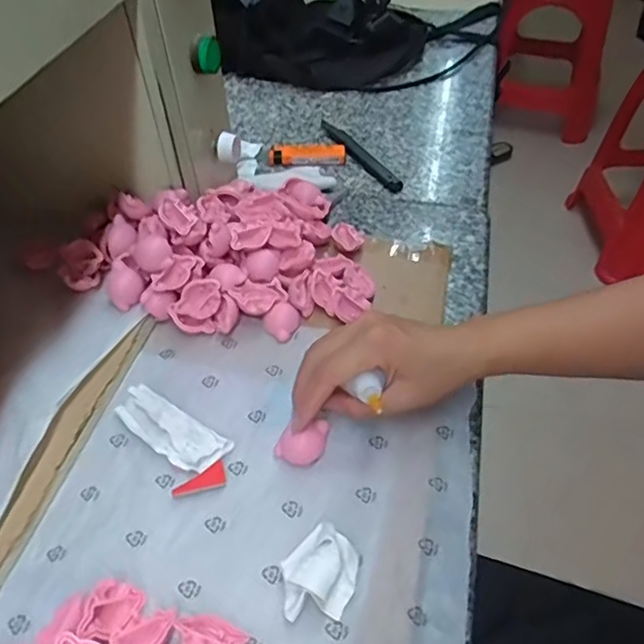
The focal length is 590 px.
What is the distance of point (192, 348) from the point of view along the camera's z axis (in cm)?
44.8

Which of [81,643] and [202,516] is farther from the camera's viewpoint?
[202,516]

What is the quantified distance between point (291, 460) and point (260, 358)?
0.09m

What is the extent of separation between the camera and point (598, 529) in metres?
0.47

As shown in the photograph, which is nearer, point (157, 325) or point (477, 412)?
point (477, 412)

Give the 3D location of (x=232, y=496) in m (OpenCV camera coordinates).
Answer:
(-0.055, 0.107, 0.362)

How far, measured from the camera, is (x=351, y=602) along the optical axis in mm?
321

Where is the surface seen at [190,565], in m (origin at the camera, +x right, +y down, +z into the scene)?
(-0.074, 0.138, 0.334)

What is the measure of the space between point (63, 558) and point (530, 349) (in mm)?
309

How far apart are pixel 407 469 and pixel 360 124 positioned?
45.3 centimetres

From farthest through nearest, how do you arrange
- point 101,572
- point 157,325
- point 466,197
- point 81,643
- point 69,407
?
1. point 466,197
2. point 157,325
3. point 69,407
4. point 101,572
5. point 81,643

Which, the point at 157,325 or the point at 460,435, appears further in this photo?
the point at 157,325

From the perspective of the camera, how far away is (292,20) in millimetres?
809

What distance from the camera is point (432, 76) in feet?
2.56

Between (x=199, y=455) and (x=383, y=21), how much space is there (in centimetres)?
66.2

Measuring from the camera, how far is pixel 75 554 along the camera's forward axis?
339 millimetres

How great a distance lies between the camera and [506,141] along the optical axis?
212.5 centimetres

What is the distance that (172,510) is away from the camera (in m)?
0.36

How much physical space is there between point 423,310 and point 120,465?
255mm

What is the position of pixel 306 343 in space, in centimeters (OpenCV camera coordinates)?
(-1.1, 1.6, 44.2)

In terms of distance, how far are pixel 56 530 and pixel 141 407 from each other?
9.1 cm

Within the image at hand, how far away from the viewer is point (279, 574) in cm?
33.0

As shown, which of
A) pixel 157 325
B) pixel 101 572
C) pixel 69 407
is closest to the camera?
pixel 101 572
